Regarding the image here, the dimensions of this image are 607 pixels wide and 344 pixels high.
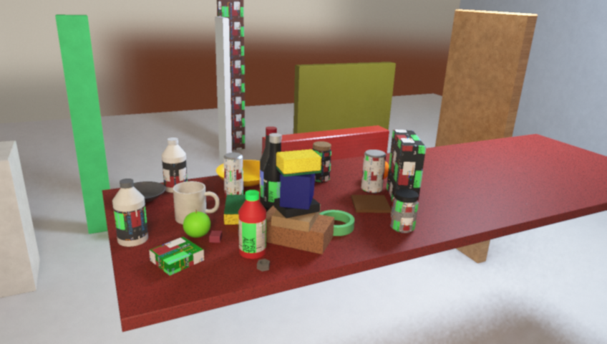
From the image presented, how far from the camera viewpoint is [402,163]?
1.25m

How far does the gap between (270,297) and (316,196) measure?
3.404ft

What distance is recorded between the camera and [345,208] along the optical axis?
4.235ft

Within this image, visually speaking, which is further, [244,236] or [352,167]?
[352,167]

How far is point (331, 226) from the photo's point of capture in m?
1.11

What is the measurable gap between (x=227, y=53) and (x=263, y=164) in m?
1.53

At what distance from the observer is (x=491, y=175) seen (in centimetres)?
157.6

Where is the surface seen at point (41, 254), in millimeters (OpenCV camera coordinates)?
(-1445, 455, 2509)

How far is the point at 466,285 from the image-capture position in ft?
7.81

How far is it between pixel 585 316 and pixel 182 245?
206.3cm

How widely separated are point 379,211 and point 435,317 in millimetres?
1111

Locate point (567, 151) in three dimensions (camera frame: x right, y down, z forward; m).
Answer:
(1.085, -0.084, 1.868)

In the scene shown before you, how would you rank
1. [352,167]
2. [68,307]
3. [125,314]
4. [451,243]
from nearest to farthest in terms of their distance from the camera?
[125,314], [451,243], [352,167], [68,307]

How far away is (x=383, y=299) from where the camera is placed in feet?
7.36

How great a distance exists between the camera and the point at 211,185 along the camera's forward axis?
1414mm

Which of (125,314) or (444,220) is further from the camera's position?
(444,220)

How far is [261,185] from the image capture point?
1.24 m
